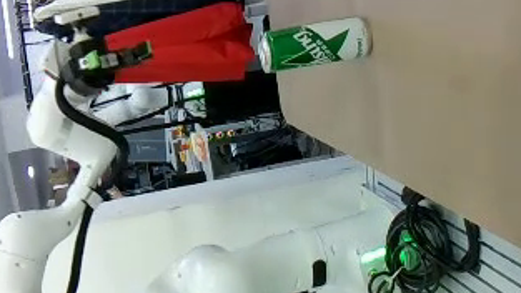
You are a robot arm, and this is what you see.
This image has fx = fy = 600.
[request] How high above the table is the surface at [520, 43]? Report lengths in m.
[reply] 0.000
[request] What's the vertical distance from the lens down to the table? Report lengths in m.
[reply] 0.321
